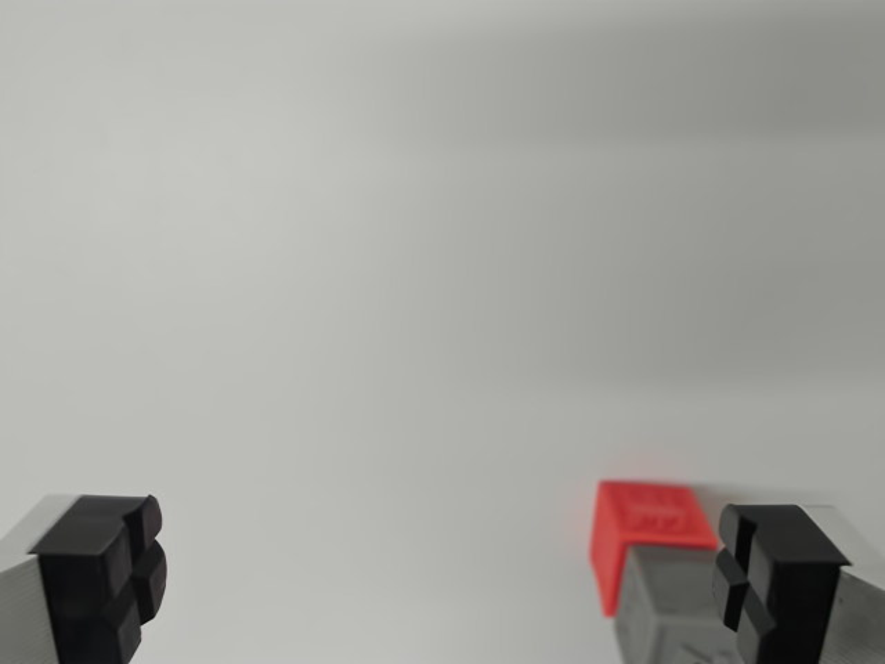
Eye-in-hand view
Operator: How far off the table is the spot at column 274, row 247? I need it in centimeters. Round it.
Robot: It's 0cm up.
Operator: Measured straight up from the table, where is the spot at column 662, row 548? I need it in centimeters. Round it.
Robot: It's 5cm up.
